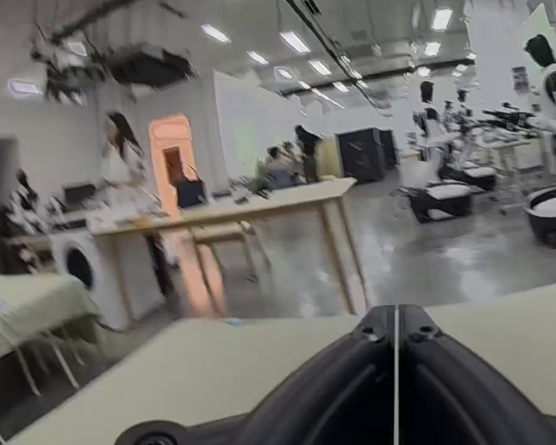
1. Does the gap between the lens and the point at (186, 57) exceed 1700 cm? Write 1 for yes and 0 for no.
0
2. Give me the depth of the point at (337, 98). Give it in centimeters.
804.7 cm
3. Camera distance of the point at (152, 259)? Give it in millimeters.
2836 mm
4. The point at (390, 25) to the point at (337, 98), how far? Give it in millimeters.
2496 mm
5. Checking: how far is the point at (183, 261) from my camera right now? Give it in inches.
171.9 in
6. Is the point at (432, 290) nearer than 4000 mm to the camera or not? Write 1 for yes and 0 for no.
1
